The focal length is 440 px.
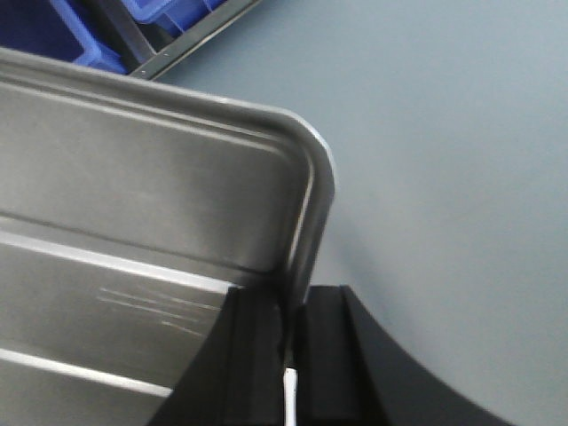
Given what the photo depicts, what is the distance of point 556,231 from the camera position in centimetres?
92.1

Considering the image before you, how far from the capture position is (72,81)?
0.11 m

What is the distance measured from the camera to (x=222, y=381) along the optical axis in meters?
0.07

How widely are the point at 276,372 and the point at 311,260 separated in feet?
0.13

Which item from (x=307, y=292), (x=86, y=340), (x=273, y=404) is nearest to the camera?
(x=273, y=404)

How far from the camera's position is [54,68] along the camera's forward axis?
4.42 inches

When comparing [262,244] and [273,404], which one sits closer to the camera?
[273,404]

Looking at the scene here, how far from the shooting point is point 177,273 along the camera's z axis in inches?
5.51

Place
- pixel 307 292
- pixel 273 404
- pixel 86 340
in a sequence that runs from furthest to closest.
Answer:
pixel 86 340 > pixel 307 292 > pixel 273 404

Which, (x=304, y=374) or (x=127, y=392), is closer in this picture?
(x=304, y=374)

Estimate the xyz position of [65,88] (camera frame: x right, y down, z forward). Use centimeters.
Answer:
(-5.8, -2.9, 11.7)

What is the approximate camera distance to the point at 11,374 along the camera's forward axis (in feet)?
0.55

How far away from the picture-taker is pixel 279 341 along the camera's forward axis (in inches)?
3.49

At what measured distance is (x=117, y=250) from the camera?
143 millimetres

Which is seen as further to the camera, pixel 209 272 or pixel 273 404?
pixel 209 272

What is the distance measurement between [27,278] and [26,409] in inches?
2.26

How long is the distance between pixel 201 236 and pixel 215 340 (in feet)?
0.15

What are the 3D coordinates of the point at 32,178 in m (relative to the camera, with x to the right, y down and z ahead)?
(-0.076, -0.006, 0.135)

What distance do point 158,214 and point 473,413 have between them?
0.10 meters

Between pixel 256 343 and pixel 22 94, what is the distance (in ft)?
0.30

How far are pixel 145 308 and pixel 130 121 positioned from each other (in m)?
0.07

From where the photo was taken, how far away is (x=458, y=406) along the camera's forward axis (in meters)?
0.06

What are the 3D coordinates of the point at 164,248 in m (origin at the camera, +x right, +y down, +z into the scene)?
(-0.037, 0.016, 0.138)
